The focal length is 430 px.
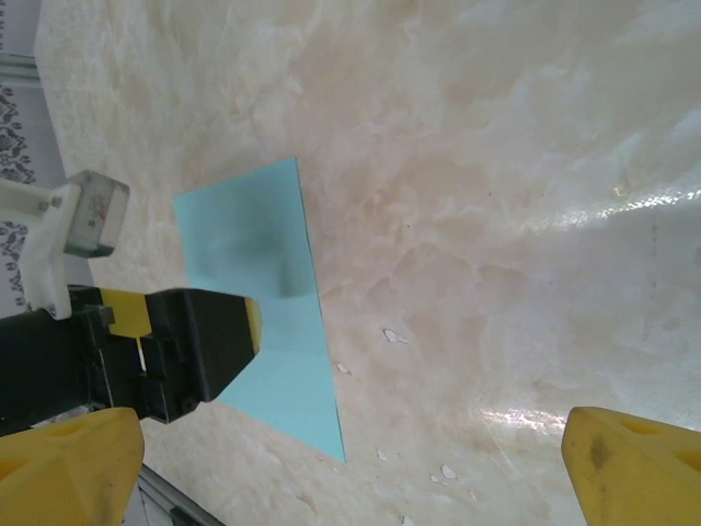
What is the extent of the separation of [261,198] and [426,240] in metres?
0.136

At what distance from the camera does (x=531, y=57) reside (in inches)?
5.77

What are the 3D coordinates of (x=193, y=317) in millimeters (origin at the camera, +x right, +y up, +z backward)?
(-79, -25, -217)

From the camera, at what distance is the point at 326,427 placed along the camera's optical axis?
0.284 metres

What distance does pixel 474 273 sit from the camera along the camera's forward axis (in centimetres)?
18.0

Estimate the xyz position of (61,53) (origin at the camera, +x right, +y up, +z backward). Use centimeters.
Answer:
(-39.3, 29.2, -58.0)

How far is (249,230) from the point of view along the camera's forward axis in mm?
308

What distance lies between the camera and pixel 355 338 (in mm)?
245

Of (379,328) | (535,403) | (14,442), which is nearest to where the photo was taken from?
(14,442)

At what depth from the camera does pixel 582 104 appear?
0.454ft

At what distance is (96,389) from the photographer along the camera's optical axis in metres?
0.217

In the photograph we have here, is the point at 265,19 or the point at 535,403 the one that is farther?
the point at 265,19

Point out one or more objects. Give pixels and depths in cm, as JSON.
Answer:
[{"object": "sheet", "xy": [274, 329], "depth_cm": 30.9}]

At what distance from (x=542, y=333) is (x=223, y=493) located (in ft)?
1.378

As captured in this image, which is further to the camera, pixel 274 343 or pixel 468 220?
pixel 274 343

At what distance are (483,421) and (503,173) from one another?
0.355 feet

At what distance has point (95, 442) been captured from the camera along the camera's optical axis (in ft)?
0.257

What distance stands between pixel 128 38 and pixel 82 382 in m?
0.337
